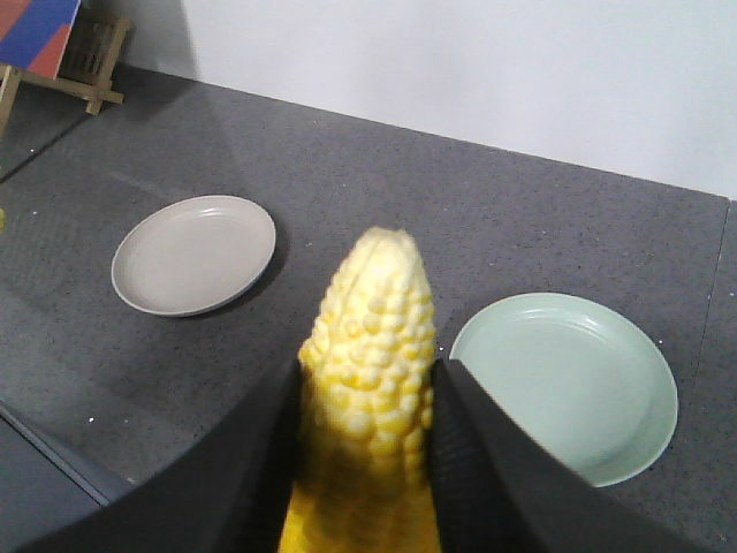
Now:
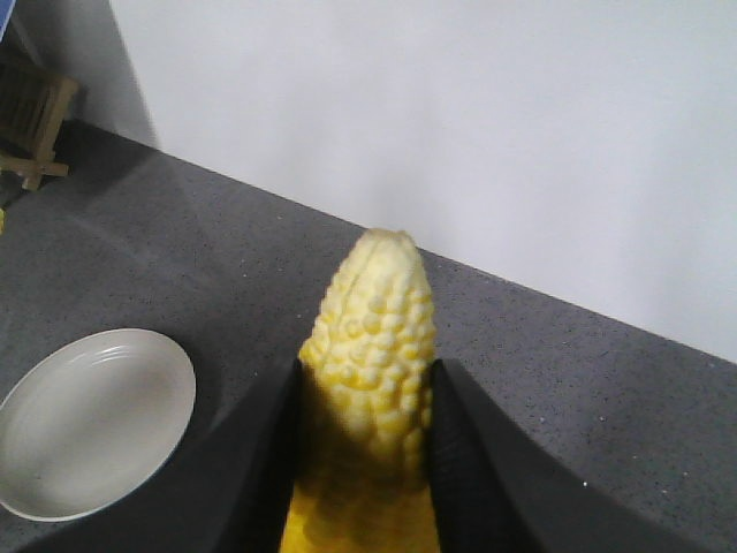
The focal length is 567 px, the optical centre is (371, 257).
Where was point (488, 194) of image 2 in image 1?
[492, 76]
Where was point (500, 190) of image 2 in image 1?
[501, 71]
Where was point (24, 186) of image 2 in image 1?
[88, 109]
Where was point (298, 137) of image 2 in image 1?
[331, 48]
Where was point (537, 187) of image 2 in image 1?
[531, 63]
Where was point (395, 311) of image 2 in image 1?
moved
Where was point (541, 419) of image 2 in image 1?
[540, 239]
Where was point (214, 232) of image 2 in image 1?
[260, 136]
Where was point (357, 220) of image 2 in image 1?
[381, 119]
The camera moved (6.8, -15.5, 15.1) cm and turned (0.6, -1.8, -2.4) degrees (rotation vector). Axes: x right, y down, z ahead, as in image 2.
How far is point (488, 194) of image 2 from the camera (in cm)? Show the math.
Same point in image 1: (492, 76)
Lens distortion: small
With the camera's turn undone = (492, 76) rotated by (-0.6, 1.8, 2.4) degrees = (518, 87)
Disparity in y = 87 - 194 = -107 px
Pixels from centre = 87 - 257 = -170 px
Depth = (focal length * move down - pixels from centre * move ahead) / disparity = (567 * (-15.5) - (-170) * 15.1) / (-107) = (-8788.5 - (-2567)) / (-107) = -6221.5 / (-107) = 58.1 cm
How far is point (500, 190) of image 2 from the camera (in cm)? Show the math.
Same point in image 1: (501, 71)
Lens distortion: small
With the camera's turn undone = (501, 71) rotated by (-0.6, 1.8, 2.4) degrees = (527, 82)
Disparity in y = 82 - 190 = -108 px
Pixels from centre = 82 - 257 = -175 px
Depth = (focal length * move down - pixels from centre * move ahead) / disparity = (567 * (-15.5) - (-175) * 15.1) / (-108) = (-8788.5 - (-2642.5)) / (-108) = -6146 / (-108) = 56.9 cm
